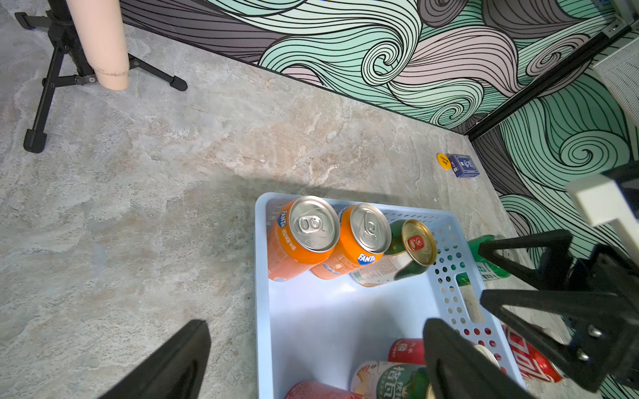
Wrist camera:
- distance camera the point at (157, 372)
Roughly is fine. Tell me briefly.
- Estimated at 7 cm.
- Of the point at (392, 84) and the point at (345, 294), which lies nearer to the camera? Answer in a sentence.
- The point at (345, 294) is closer to the camera.
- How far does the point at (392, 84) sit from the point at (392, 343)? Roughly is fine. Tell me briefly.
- Estimated: 56 cm.
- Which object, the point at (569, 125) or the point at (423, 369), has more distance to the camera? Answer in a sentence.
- The point at (569, 125) is more distant.
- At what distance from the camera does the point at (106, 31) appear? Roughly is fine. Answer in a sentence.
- I'd estimate 19 cm.
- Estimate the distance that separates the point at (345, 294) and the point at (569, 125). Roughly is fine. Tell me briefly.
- roughly 77 cm
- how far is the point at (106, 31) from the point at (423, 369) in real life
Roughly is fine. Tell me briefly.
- Looks like 40 cm.
